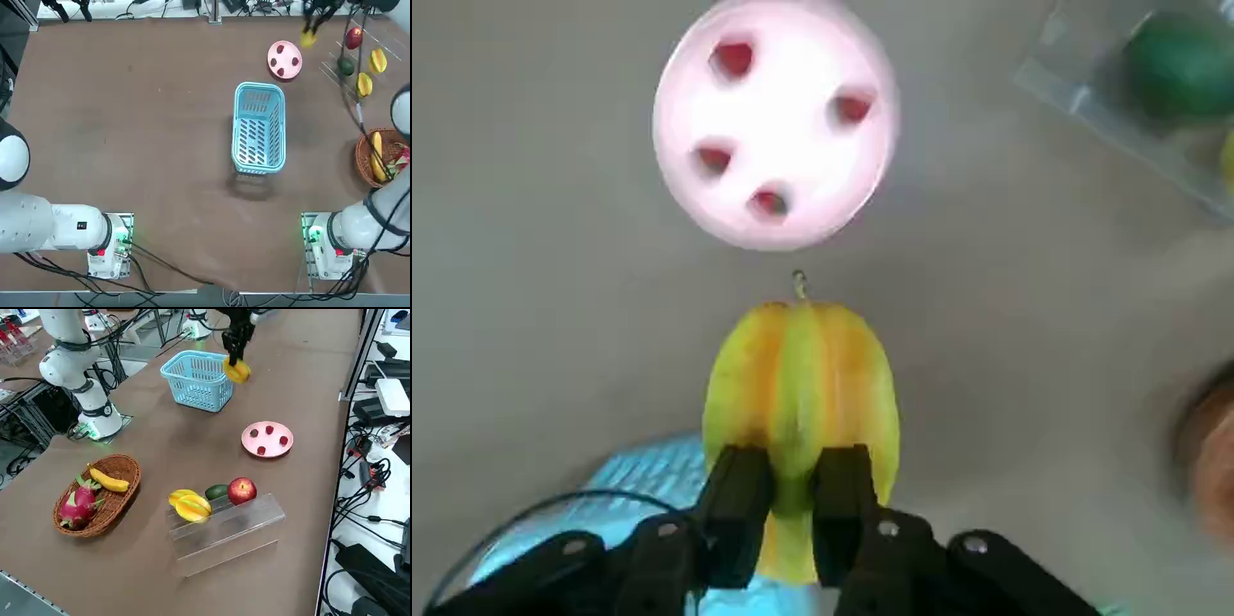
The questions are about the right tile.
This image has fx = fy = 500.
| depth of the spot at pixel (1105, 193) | 46.5 centimetres |
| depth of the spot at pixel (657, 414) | 51.2 centimetres |
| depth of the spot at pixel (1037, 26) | 42.3 centimetres |
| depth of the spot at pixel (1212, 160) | 46.1 centimetres |
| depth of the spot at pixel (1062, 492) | 56.0 centimetres |
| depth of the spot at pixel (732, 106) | 42.4 centimetres |
